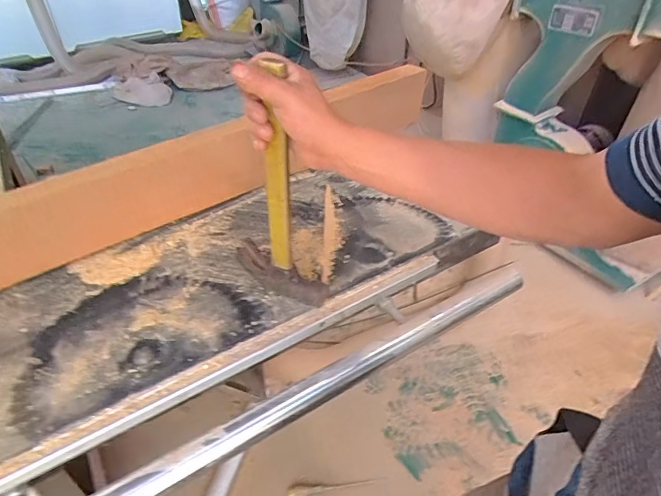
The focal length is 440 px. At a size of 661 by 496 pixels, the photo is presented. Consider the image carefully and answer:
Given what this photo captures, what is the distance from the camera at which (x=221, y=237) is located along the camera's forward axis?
734 millimetres

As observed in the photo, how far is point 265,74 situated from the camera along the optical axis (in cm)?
42.8

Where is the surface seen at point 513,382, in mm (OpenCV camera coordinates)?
(597, 437, 1509)

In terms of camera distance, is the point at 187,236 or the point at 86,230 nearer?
the point at 86,230

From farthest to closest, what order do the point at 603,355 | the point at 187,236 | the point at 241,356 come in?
1. the point at 603,355
2. the point at 187,236
3. the point at 241,356

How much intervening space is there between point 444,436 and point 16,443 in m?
1.175

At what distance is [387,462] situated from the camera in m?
1.297

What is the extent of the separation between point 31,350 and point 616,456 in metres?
0.624

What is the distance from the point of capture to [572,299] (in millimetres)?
1745

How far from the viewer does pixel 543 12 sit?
1560 millimetres

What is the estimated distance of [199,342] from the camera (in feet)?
1.873

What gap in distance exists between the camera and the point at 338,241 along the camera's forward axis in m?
0.726

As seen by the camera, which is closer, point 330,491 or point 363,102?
point 363,102

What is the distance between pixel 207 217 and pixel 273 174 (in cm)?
30.6

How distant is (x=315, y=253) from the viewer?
2.291ft

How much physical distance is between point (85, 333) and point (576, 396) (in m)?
1.455

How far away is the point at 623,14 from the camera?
145.2 centimetres

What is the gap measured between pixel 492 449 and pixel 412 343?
3.023 ft

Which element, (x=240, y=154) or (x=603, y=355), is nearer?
(x=240, y=154)

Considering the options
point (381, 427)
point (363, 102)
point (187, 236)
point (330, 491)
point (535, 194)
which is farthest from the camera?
point (381, 427)

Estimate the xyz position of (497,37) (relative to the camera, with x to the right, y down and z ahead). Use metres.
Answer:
(0.638, -0.809, 1.746)

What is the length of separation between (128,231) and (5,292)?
0.635 feet

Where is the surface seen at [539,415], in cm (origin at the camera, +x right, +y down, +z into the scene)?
(63.4, 51.1, 141.1)
